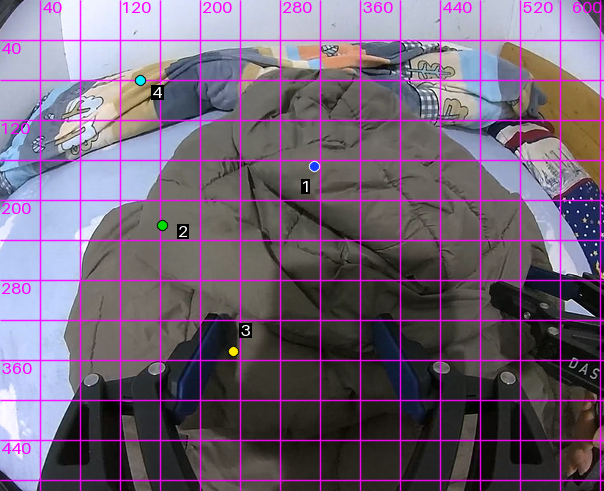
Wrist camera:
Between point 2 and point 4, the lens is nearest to point 2.
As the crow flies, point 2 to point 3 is 8 cm.
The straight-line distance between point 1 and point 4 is 57 cm.
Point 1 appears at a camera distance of 12 cm.
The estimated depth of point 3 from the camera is 11 cm.
